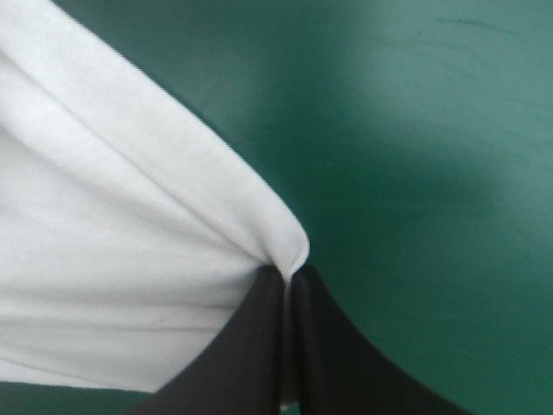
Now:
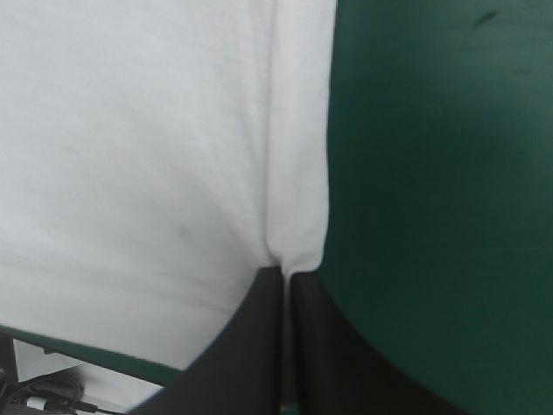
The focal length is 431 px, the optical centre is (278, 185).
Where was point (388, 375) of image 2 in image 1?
on the gripper
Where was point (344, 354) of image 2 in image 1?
on the gripper
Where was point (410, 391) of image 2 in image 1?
on the gripper
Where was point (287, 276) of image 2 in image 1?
on the gripper
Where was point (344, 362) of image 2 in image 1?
on the gripper
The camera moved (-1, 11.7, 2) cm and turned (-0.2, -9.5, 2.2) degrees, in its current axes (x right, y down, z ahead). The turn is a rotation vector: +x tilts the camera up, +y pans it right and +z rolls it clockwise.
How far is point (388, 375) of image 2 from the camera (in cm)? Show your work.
Same point in image 1: it moves with the camera, so can't triangulate
Depth ~ 7.0 cm
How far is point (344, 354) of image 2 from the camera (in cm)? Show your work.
Same point in image 1: it moves with the camera, so can't triangulate
Depth ~ 7.7 cm
